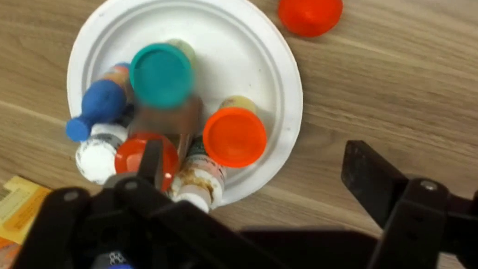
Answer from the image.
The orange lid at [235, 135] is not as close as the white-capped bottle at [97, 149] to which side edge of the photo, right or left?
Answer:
Left.
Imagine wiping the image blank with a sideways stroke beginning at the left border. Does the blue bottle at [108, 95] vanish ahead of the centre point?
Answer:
Yes.
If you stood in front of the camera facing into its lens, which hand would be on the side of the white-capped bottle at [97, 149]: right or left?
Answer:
Right.
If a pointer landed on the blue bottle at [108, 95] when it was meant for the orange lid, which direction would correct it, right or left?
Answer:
Right.
